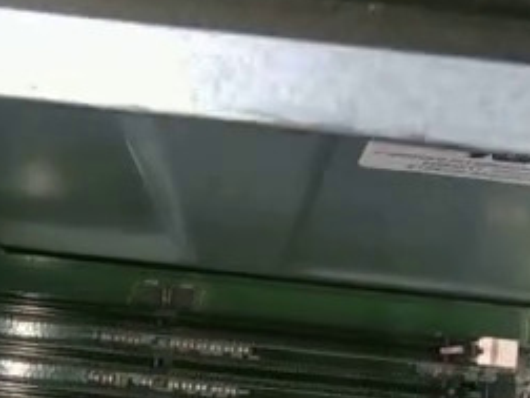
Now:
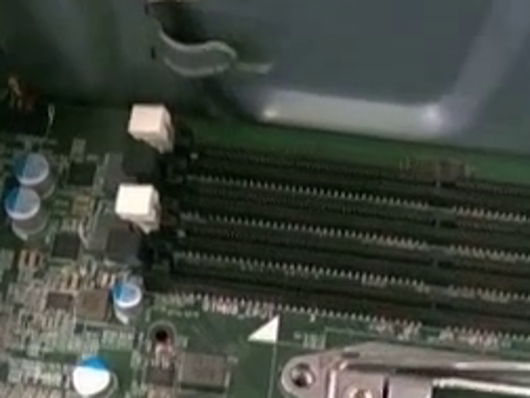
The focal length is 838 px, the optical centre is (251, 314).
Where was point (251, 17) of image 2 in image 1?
out of view
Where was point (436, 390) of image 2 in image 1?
out of view
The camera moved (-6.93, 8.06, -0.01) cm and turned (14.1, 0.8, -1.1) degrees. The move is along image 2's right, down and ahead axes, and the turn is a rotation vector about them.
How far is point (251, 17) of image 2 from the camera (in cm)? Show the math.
In image 1: out of view, so can't triangulate
Depth by eye ≈ 17.7 cm
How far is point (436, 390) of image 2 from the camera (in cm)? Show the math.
In image 1: out of view, so can't triangulate
Depth by eye ≈ 18.2 cm
